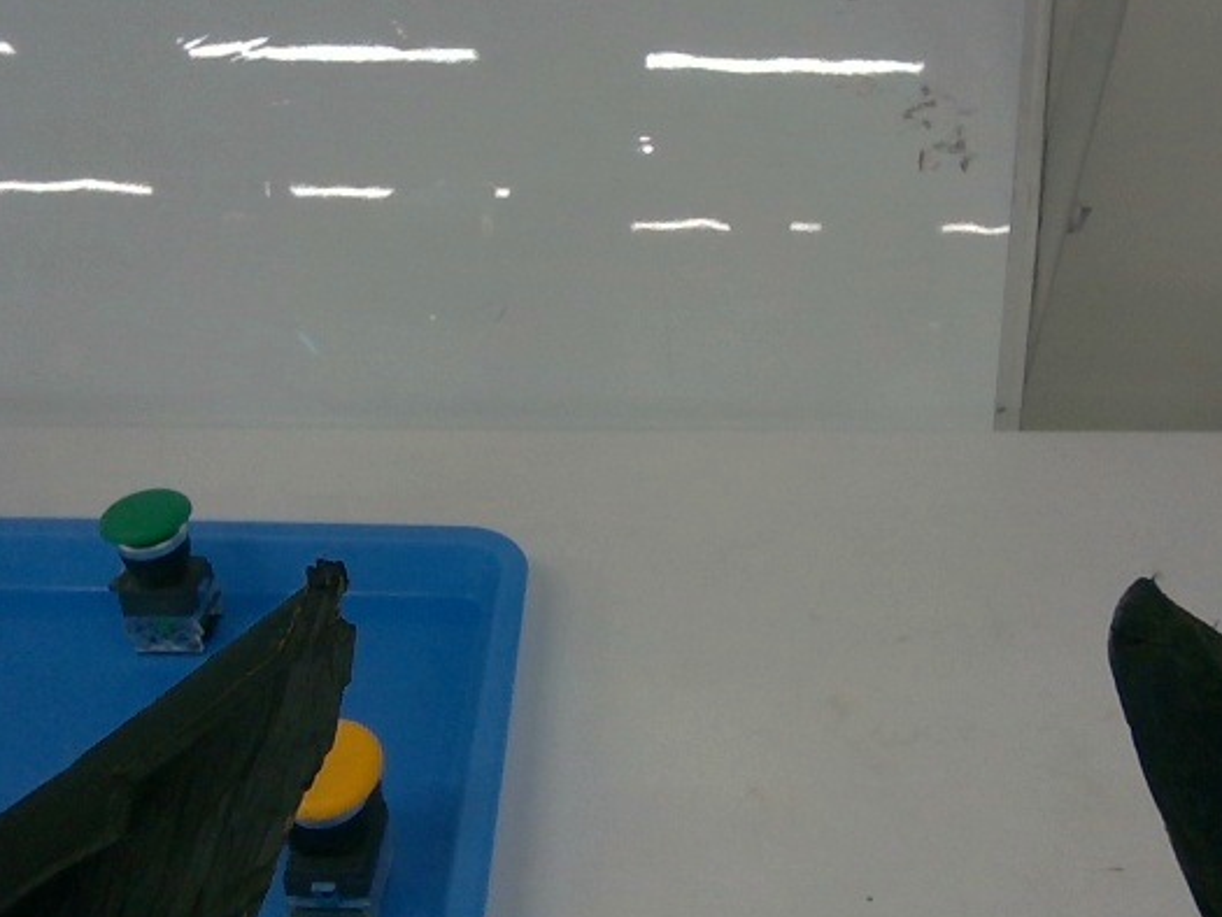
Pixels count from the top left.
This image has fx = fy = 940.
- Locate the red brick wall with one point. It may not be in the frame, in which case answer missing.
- missing
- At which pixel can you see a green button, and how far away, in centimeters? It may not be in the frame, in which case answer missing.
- column 150, row 527, 41.2 centimeters
